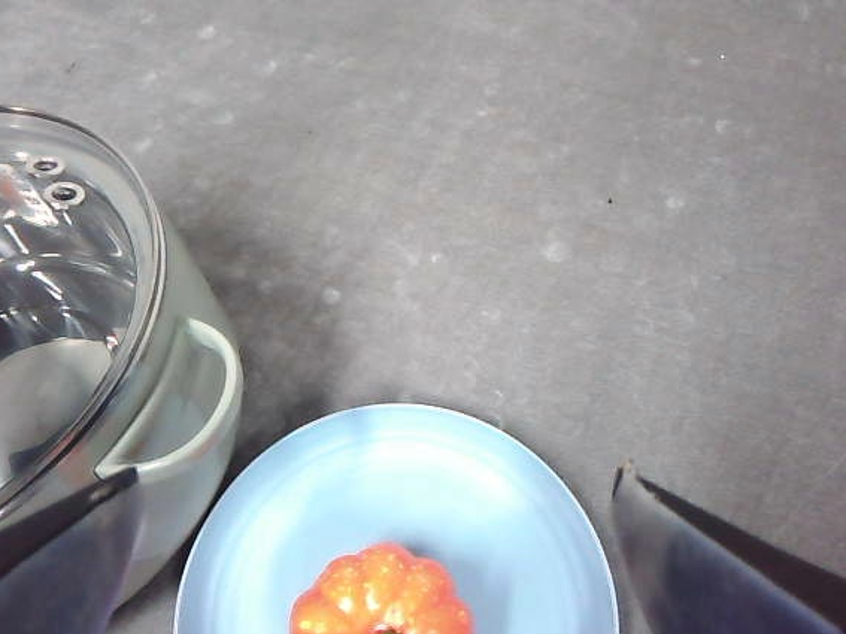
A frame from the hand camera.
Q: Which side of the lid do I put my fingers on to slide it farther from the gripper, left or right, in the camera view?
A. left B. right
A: B
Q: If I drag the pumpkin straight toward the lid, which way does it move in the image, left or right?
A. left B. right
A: A
